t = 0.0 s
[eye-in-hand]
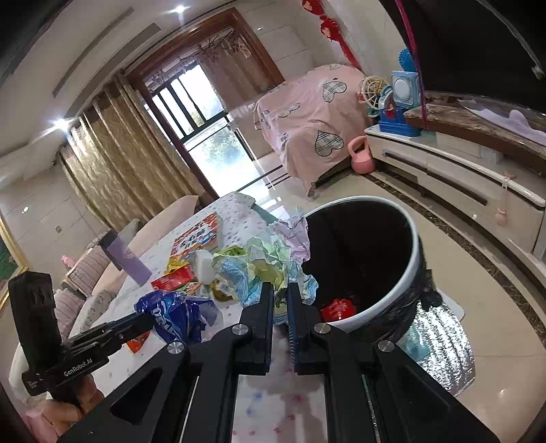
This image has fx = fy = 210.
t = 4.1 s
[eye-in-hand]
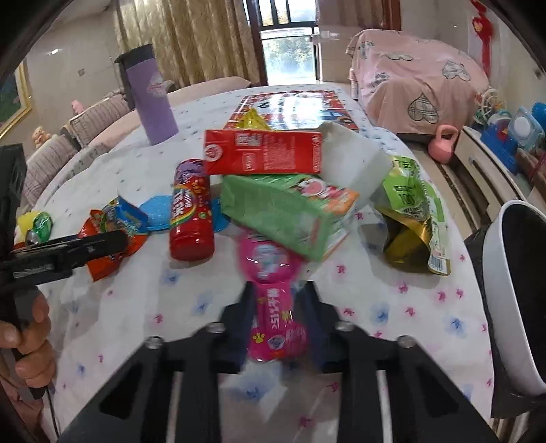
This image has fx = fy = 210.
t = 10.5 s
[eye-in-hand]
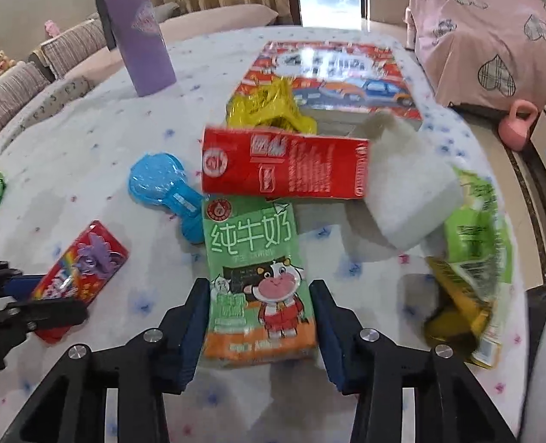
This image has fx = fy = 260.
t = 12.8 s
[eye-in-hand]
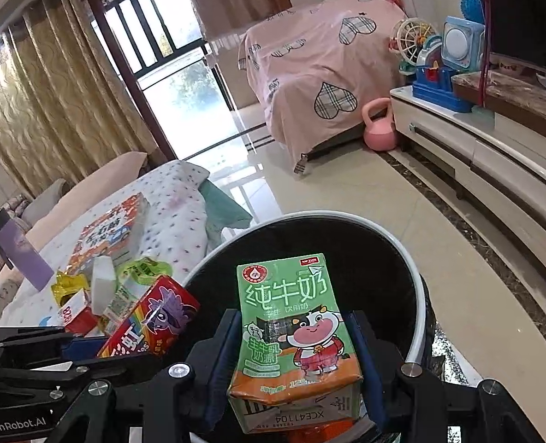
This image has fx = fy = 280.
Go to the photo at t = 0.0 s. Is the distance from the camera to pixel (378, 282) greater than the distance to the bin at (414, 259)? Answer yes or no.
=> yes
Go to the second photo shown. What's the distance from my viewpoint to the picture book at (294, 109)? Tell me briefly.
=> Approximately 0.8 feet.
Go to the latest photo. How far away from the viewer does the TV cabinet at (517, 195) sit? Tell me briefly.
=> Around 1.8 feet.
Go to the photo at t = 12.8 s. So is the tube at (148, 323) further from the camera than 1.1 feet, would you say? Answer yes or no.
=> no
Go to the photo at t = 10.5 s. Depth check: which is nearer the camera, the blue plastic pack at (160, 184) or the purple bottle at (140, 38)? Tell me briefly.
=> Going with the blue plastic pack.
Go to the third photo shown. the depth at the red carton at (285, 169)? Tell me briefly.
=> Close to 0.4 feet.
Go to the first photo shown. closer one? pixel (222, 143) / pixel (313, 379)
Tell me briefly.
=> Pixel (313, 379), I think.
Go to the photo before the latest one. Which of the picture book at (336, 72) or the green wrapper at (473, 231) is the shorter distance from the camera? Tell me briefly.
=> The green wrapper, it seems.
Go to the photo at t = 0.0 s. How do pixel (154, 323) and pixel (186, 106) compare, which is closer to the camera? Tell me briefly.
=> Pixel (154, 323).
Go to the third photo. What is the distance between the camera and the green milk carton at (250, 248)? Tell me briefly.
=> Somewhere near 0.4 feet.
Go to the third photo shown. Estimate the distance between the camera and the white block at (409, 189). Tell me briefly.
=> Close to 0.4 feet.
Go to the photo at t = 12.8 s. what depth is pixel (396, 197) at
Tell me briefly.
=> That's 3.4 feet.
